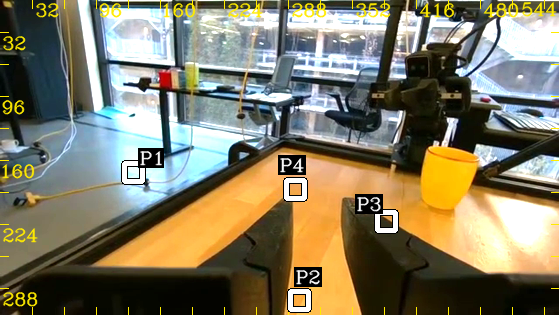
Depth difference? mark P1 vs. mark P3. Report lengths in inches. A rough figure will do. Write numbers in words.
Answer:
One hundred inches.
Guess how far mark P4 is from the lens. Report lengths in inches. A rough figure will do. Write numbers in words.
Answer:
Twenty-three inches.
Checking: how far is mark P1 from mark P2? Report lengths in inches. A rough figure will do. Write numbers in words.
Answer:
One hundred seven inches.
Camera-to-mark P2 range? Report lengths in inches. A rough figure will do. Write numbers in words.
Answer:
Twelve inches.
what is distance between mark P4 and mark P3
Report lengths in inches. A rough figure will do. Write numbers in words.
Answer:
Nineteen inches.
